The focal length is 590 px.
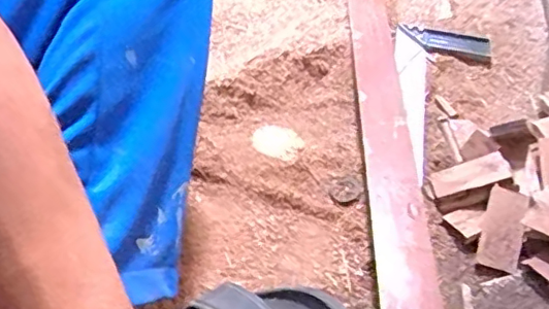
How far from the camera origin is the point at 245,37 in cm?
79.5

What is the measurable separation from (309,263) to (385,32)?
0.384 meters

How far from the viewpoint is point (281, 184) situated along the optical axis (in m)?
0.624

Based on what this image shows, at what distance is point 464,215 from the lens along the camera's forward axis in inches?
23.22

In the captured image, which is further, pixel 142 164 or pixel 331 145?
pixel 331 145

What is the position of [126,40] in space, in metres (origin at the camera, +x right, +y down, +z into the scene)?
(-0.108, -0.083, 0.429)

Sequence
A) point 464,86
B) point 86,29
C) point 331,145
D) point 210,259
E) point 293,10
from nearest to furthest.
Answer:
point 86,29
point 210,259
point 331,145
point 464,86
point 293,10

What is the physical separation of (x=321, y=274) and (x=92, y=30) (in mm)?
297

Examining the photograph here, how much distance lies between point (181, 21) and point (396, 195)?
0.260 metres

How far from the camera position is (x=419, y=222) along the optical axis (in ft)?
1.775

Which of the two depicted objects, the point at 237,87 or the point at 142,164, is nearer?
the point at 142,164

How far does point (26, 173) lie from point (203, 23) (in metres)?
0.251

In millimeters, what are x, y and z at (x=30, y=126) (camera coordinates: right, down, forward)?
(-113, -13, 275)

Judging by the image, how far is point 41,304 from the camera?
26.0cm

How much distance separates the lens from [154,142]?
0.439 m

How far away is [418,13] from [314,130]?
0.298 m

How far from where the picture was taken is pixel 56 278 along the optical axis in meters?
0.263

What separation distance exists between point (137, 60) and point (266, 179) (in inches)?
9.26

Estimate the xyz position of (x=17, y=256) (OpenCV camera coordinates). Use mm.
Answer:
(-112, 45, 261)

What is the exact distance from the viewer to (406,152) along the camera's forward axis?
0.617m

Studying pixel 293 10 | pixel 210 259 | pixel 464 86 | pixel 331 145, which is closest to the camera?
pixel 210 259

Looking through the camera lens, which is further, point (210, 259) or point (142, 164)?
point (210, 259)

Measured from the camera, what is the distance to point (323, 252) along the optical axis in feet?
1.862
